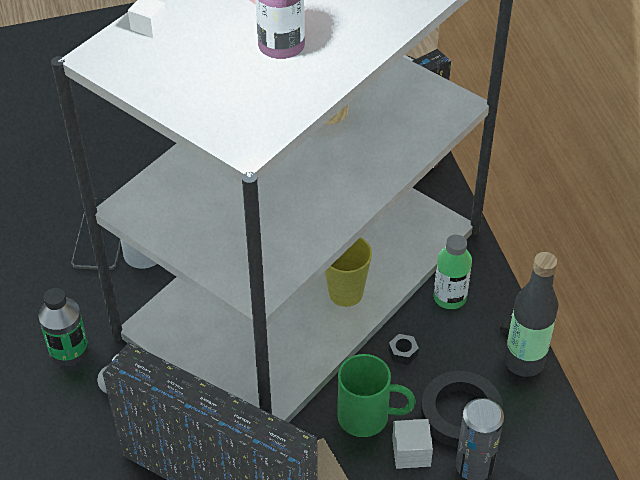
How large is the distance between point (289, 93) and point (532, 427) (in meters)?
0.647

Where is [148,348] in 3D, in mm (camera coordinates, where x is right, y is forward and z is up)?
(-253, 1811, -160)

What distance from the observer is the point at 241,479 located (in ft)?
5.103

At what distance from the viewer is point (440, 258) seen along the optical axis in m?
1.819

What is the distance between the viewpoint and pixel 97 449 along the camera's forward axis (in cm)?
171.9

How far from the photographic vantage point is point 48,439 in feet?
5.676

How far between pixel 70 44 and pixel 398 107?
0.798 m

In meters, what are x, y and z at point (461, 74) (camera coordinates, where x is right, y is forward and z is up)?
(0.298, 2.583, 0.349)

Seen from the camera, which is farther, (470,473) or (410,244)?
(410,244)

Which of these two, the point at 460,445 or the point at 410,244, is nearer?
the point at 460,445

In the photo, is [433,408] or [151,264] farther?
[151,264]

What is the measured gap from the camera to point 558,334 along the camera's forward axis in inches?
93.04

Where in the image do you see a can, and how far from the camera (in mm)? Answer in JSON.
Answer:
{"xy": [479, 439], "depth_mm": 1597}

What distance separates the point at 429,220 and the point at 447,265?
7.00 inches

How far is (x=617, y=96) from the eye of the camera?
1.888m

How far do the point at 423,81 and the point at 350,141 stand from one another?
165 millimetres

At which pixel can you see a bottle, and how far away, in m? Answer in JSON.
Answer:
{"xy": [63, 328], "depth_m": 1.743}

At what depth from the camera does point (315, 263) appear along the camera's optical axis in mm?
1573

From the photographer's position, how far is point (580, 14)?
6.404 feet
